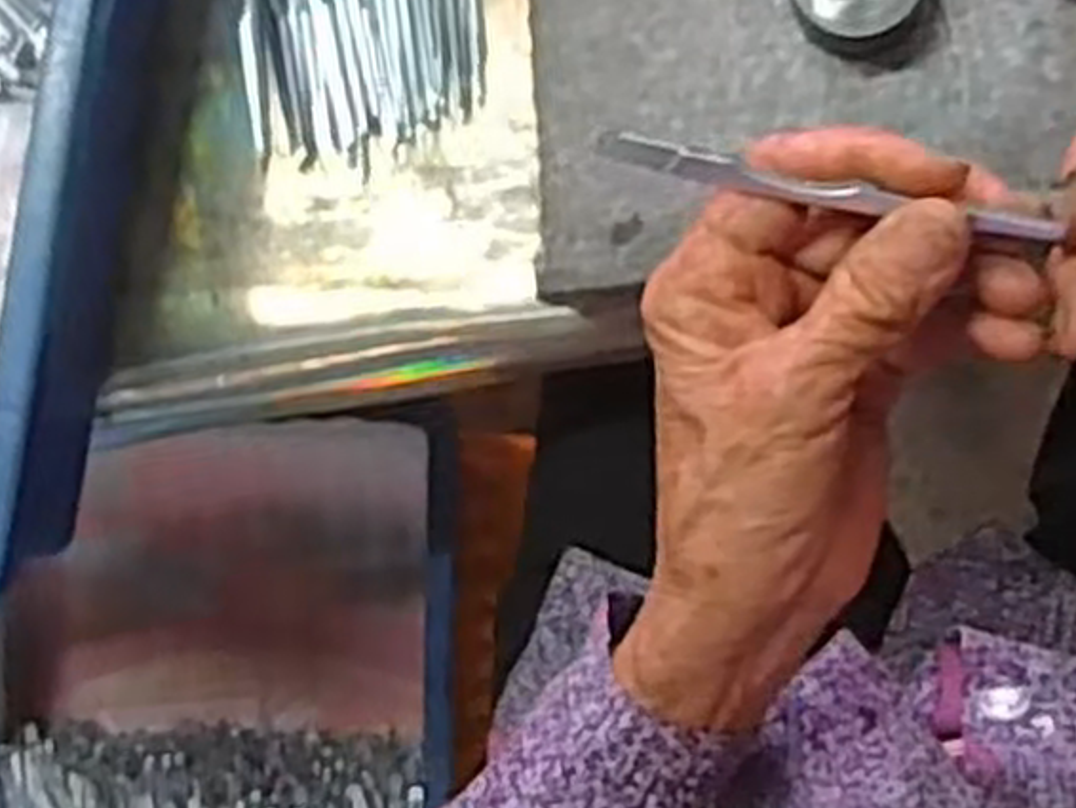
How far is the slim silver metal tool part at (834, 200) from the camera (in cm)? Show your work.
Opposite edges: (601, 146), (1068, 238)
Actual size ≈ 10.4 cm
Size in the image = √((1068 − 601)² + (238 − 146)²) = 476 px
Focal length ≈ 1450 px
Depth = focal length × actual size ÷ size in the image = 1450 × 10.4 ÷ 476 = 31.7 cm
